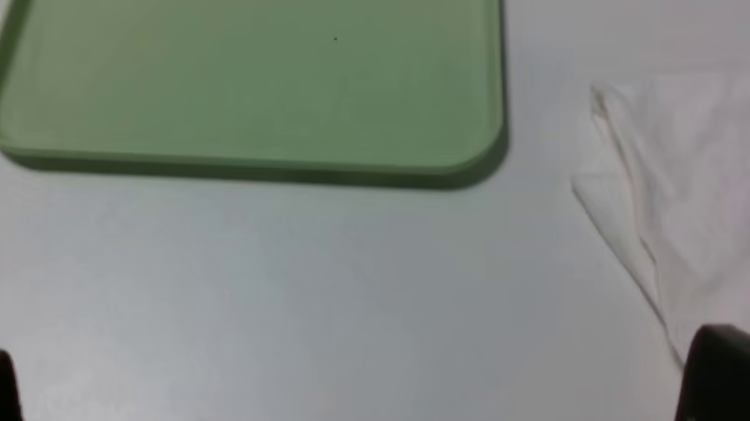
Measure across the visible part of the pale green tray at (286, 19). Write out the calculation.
True size ≈ 25.7 cm
Edge pixels: (4, 22), (500, 22)
Size in the image = 500 - 4 = 496 px
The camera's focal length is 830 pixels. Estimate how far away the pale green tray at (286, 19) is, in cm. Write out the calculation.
Depth = focal length * true size / size in the image = 830 * 25.7 / 496 = 43.0 cm
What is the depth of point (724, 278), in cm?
33.8
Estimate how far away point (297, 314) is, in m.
0.342
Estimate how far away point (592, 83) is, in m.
0.404
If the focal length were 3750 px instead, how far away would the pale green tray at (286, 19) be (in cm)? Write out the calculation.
Depth = focal length * true size / size in the image = 3750 * 25.7 / 496 = 194.3 cm
